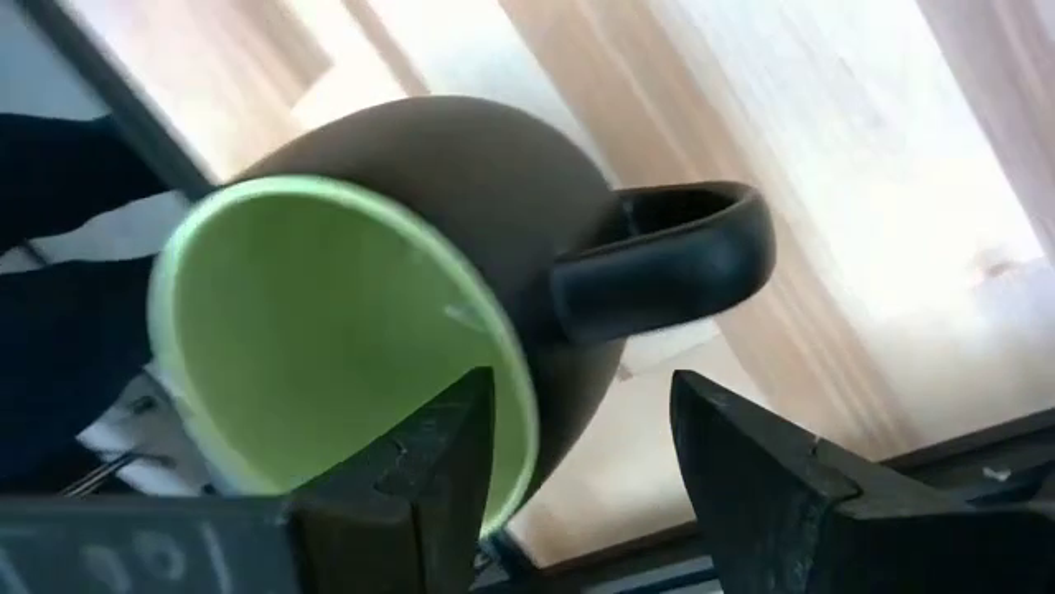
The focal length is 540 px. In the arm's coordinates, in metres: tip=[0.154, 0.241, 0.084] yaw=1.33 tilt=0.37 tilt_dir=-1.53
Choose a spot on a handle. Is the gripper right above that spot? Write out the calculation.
Handle: pixel (686, 264)
Going straight down, the gripper lands at: (591, 391)
Offset right in the image ≈ 0.016 m
Offset up in the image ≈ 0.035 m
Image right, in the arm's axes = (cos(yaw), sin(yaw)) = (cos(1.33), sin(1.33)) = (0.238, 0.971)
Image up, in the arm's axes = (-sin(yaw), cos(yaw)) = (-0.971, 0.238)
Move = offset right * image right + offset up * image up = 0.016 * (0.238, 0.971) + 0.035 * (-0.971, 0.238) = (-0.030, 0.024) m
Goal = tip + move = (0.154, 0.241) + (-0.030, 0.024) = (0.124, 0.265) m
Length of the move = sqrt((-0.030)^2 + 0.024^2) = 0.038 m
Lined up (within 0.02 m)? 0.038 >= 0.02, so no
